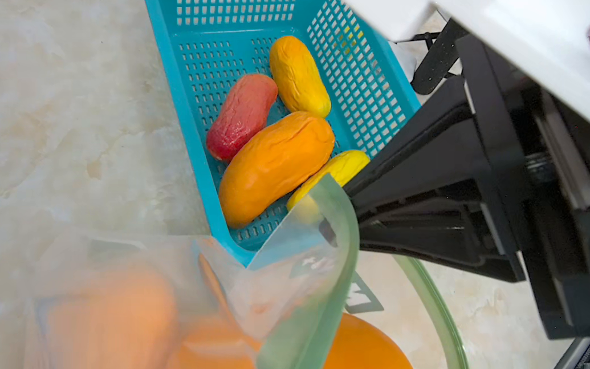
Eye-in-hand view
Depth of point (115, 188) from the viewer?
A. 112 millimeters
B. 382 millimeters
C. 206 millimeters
B. 382 millimeters
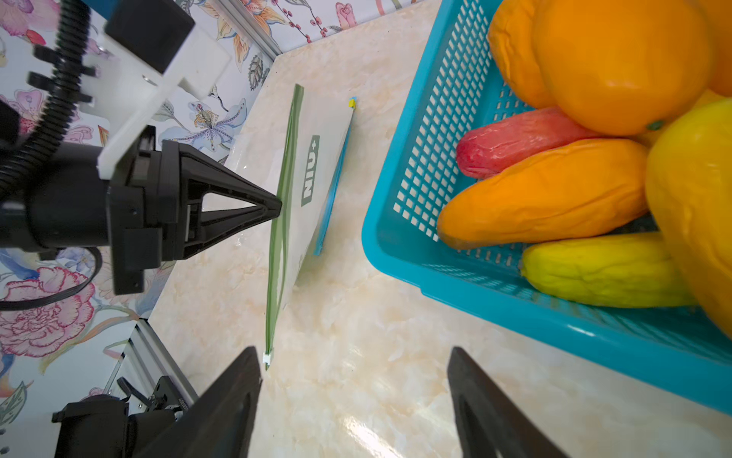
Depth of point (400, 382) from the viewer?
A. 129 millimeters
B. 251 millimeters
B. 251 millimeters
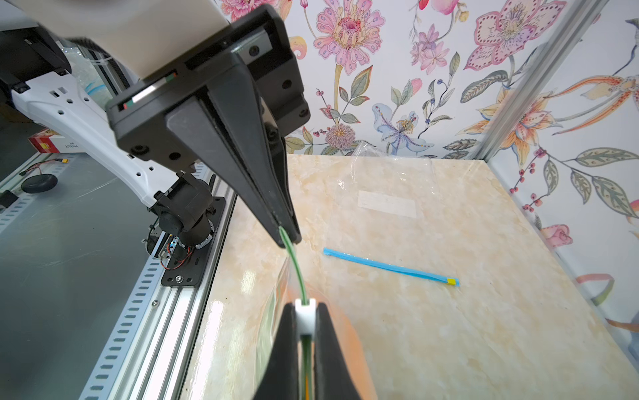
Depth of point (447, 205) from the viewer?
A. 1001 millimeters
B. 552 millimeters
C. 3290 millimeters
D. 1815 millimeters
B. 552 millimeters
